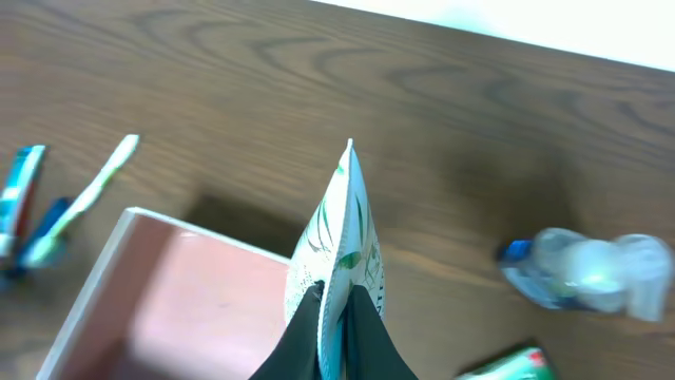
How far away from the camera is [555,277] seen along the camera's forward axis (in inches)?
11.36

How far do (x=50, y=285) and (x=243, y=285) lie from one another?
23.1 centimetres

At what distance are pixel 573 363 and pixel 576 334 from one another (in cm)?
3.0

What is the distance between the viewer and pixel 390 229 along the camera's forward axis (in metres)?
0.404

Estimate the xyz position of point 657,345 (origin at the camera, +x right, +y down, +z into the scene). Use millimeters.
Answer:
(337, 164, 355)

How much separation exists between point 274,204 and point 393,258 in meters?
0.156

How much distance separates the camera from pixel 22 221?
0.426m

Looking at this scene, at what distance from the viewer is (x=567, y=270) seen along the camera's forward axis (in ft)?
0.907

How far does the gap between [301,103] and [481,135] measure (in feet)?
0.783

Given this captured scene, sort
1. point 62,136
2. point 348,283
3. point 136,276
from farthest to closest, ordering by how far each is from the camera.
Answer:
point 62,136, point 136,276, point 348,283

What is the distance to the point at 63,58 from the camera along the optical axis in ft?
1.646

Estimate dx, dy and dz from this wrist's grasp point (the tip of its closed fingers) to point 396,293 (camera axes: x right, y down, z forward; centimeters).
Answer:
(6.9, 8.3, 28.7)

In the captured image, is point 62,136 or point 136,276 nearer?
point 136,276

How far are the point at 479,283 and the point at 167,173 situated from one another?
0.402 meters

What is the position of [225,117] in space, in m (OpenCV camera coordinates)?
(-0.147, -0.095, 0.459)

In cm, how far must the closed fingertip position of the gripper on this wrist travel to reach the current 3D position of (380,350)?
3.4

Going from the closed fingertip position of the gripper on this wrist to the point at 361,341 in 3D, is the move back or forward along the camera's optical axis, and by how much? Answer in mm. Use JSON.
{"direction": "back", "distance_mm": 28}

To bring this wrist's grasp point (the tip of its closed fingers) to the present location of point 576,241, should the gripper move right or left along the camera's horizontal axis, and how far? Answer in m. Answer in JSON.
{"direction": "right", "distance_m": 0.202}

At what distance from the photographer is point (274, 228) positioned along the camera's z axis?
41.0 centimetres

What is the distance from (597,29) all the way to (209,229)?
54.0 centimetres

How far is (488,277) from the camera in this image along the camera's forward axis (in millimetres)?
383

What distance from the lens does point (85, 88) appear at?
484mm

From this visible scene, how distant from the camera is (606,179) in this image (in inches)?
16.22

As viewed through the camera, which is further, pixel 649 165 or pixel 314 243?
pixel 649 165

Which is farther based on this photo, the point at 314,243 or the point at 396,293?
the point at 396,293

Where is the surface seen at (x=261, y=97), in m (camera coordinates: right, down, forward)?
(-0.100, -0.124, 0.466)

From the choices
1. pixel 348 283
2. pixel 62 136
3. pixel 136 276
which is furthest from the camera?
pixel 62 136
